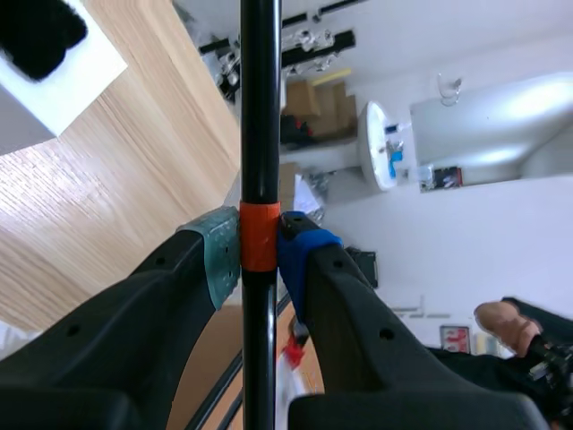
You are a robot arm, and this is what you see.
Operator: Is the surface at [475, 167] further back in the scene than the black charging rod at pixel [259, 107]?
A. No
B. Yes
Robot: B.
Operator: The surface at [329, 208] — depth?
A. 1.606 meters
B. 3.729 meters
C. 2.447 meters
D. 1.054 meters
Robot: C.
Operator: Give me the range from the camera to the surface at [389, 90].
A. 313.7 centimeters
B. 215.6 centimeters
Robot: B.
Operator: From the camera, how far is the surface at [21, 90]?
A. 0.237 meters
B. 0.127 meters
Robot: A.
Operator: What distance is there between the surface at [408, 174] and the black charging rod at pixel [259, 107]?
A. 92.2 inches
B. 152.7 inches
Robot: A.
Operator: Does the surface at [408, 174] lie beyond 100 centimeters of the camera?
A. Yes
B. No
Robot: A.
